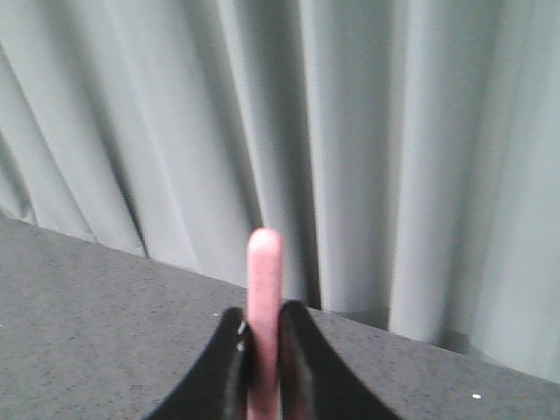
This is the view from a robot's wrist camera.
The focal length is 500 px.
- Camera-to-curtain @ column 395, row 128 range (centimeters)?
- 49 cm
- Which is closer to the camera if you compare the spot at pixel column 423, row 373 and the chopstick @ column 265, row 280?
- the chopstick @ column 265, row 280
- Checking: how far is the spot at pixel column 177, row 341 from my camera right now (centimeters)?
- 59 cm
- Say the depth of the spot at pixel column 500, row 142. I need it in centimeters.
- 45 cm
